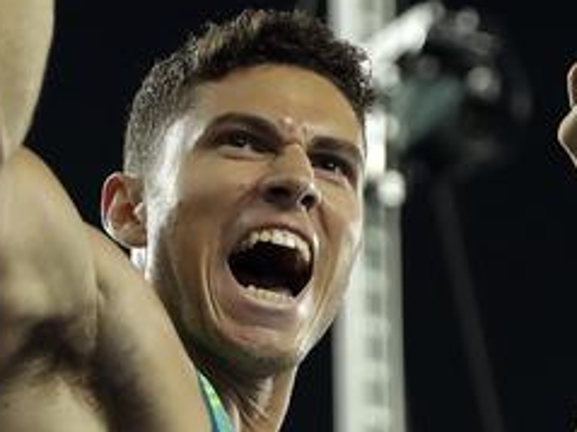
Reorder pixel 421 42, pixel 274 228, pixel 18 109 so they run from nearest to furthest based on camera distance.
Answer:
1. pixel 18 109
2. pixel 274 228
3. pixel 421 42

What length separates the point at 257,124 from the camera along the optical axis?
10.1 feet

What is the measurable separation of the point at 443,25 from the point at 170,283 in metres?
4.72

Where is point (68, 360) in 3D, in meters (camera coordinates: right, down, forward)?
(-0.24, 0.16, 2.43)

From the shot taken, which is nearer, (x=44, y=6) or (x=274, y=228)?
(x=44, y=6)

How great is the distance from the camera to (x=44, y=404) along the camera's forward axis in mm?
2411

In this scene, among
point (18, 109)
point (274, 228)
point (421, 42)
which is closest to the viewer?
point (18, 109)

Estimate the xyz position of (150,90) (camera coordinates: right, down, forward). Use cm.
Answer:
(-20, -19, 329)

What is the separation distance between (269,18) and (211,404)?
32.5 inches

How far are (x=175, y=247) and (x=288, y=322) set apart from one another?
187 mm

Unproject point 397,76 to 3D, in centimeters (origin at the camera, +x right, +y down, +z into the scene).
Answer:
(39, -50, 784)

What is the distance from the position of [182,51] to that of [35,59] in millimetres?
1114

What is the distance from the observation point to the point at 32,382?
2.41 m

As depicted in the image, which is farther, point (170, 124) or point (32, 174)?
point (170, 124)

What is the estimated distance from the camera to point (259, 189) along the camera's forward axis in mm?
3015

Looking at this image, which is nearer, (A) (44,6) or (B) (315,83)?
(A) (44,6)

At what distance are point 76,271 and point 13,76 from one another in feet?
0.92

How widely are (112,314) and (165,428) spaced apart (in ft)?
0.49

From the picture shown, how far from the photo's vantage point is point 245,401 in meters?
3.08

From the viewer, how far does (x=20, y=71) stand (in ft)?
7.15

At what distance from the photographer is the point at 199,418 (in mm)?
2561

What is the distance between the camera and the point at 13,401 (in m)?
2.39

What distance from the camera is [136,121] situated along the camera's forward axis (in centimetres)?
334
